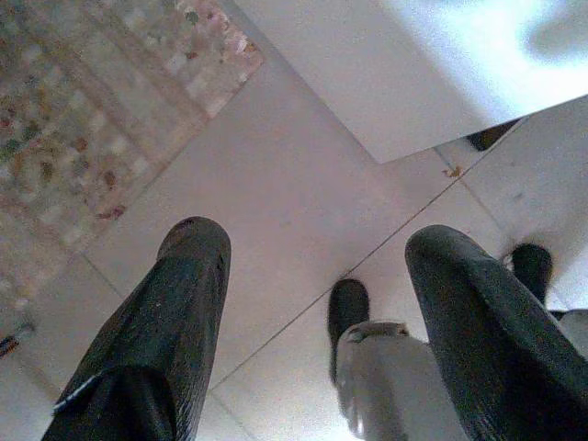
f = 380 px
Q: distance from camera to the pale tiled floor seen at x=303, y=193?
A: About 25.0 inches.
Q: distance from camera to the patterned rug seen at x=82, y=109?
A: About 25.7 inches.
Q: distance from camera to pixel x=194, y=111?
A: About 25.3 inches.
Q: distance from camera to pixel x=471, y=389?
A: About 2.7 inches.
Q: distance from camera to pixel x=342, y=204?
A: About 24.9 inches.
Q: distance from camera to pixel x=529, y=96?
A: About 6.9 inches.
